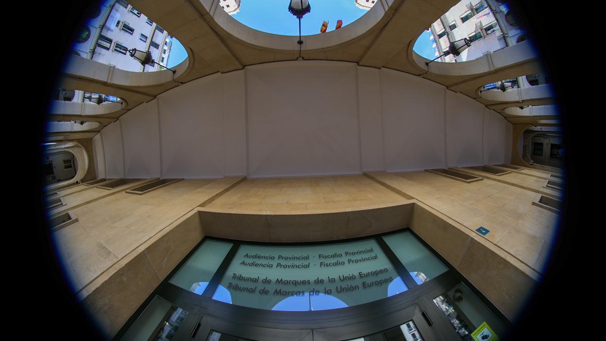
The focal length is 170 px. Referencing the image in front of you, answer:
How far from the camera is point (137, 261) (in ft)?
9.88

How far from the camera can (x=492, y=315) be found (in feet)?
8.92

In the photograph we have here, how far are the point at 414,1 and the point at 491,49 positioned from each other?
18.5m

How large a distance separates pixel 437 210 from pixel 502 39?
21287 millimetres

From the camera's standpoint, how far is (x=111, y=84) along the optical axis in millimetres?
7977

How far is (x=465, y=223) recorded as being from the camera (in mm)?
3760

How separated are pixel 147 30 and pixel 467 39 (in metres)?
31.3

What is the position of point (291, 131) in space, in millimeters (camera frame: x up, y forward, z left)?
(2116, 9094, 646)

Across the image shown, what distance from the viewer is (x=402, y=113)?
946cm

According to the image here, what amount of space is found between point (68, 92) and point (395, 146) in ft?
84.0

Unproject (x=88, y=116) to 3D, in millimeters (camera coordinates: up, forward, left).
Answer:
(3303, 10312, 13257)

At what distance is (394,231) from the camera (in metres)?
4.87

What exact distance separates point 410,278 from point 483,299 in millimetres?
1062

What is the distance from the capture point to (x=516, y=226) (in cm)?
357

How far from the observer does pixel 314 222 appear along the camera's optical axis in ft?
14.3

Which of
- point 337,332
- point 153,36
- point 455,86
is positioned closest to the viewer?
point 337,332

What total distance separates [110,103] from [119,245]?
12474 millimetres

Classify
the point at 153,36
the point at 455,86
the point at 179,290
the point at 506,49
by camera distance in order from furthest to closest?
the point at 153,36 → the point at 455,86 → the point at 506,49 → the point at 179,290

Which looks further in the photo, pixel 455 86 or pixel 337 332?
pixel 455 86

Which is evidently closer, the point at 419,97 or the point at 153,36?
the point at 419,97

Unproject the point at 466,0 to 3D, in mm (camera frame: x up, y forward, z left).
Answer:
(17622, 17359, -16967)

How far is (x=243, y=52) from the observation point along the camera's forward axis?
745 centimetres
